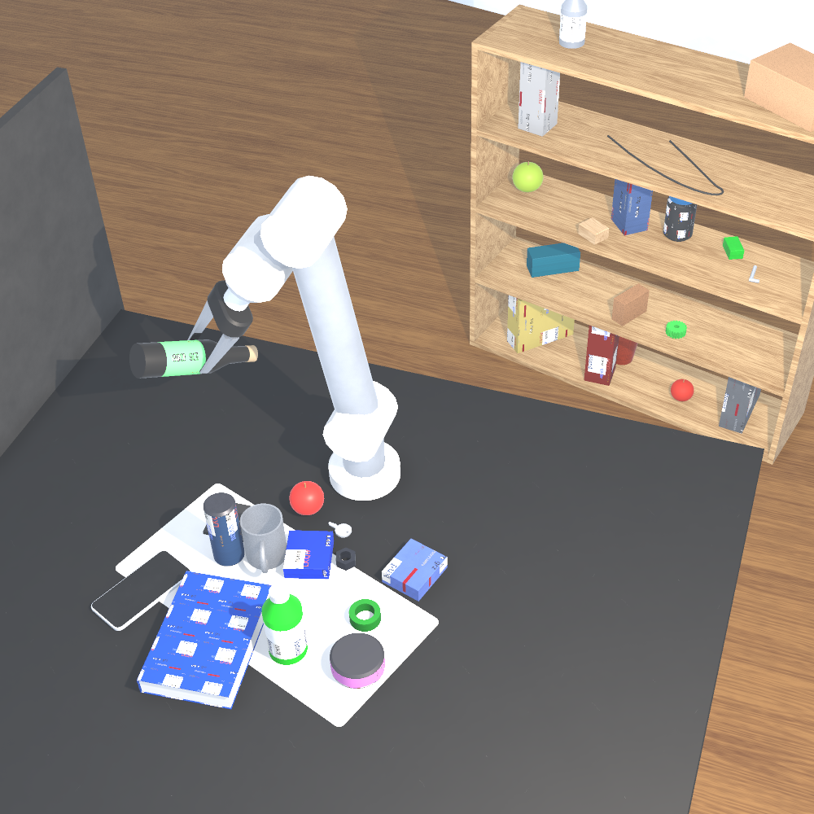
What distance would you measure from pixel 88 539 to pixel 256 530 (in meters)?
0.299

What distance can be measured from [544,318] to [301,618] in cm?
169.4

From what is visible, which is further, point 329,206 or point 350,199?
point 350,199

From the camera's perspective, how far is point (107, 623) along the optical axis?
2.002m

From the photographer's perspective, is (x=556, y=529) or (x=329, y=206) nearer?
(x=329, y=206)

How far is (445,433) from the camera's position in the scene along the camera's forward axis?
7.555 ft

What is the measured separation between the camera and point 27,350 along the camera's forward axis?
7.551 feet

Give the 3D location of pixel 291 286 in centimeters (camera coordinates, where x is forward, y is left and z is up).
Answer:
(371.2, 34.6, 36.3)

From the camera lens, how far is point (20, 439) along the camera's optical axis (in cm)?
232.4

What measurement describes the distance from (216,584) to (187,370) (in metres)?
0.378

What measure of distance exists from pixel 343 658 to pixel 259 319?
184.6 centimetres

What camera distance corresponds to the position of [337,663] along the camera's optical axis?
1897mm

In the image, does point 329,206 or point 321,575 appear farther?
point 321,575

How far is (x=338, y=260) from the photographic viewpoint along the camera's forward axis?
6.275 ft

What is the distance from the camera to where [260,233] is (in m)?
1.851

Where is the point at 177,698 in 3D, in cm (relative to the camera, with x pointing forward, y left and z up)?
(190.0, 35.2, -44.7)

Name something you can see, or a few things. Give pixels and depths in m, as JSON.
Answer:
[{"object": "box", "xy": [414, 569], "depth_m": 2.034}, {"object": "bottle", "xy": [182, 357], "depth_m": 2.122}]

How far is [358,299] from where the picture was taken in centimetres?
365.5
